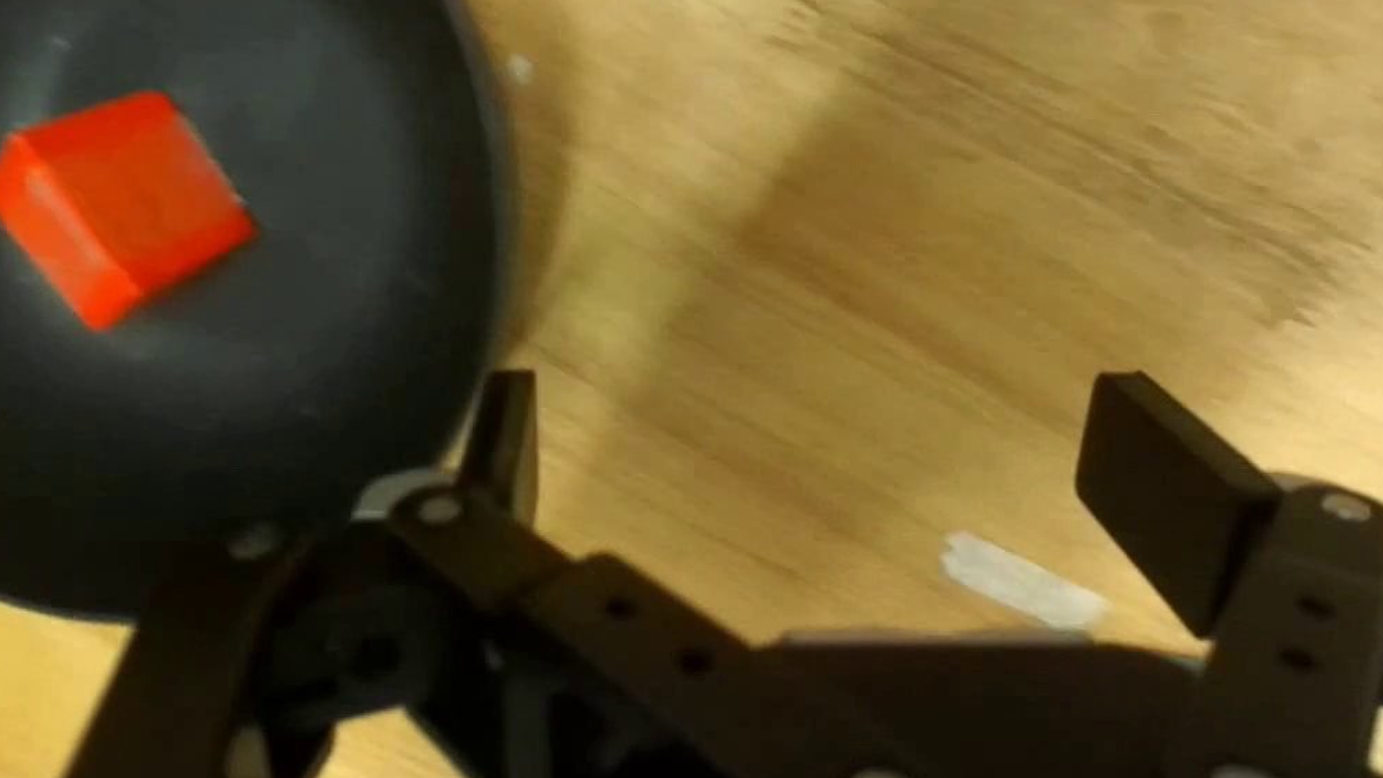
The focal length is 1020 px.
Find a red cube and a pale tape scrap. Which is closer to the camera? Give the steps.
Red cube: pixel (122, 197), depth: about 22.0 cm
Pale tape scrap: pixel (1023, 581), depth: about 25.0 cm
Compare the depths: 22.0 < 25.0
Closer: red cube
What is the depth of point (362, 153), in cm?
23.9
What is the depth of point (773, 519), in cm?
25.5
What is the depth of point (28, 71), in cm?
23.9
